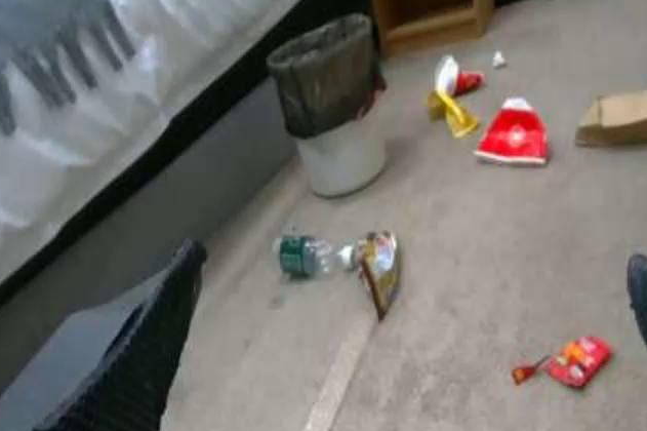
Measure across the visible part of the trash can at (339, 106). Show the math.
Physical size ≈ 21.2 cm
Endpoints: (285, 122), (377, 95)
Size in the image = √((377 - 285)² + (122 - 95)²) = 96 px
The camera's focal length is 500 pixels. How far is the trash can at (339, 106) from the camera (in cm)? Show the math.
Distance from the camera = focal length · physical size / size in the image = 500 · 21.2 / 96 = 110.4 cm
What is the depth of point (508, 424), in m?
0.61
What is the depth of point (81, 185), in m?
0.89
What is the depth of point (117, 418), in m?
0.08
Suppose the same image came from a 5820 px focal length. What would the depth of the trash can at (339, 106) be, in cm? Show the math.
Distance from the camera = focal length · physical size / size in the image = 5820 · 21.2 / 96 = 1285.2 cm
